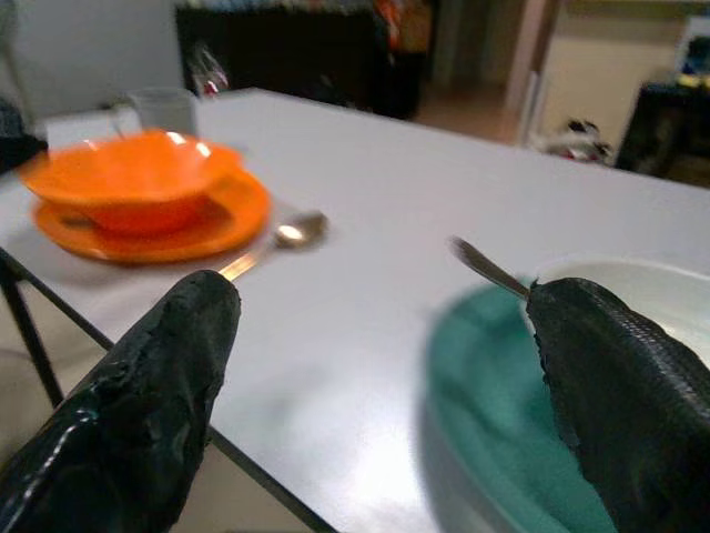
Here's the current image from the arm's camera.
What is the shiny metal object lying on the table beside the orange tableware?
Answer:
It is a spoon.
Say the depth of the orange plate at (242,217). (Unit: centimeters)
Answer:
44.5 centimeters
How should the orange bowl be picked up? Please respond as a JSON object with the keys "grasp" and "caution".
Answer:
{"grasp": "Pinch the rim gently and lift straight up", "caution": "Keep the bowl level and avoid dragging the item beneath it"}
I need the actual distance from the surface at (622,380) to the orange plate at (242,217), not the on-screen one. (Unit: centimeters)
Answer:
41.1 centimeters
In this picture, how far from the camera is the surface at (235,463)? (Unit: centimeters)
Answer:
23.7 centimeters
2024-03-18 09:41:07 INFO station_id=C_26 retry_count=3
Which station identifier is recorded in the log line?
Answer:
Station C_26
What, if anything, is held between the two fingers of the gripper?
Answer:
The gripper's fingers are spread apart, and nothing is held between them.
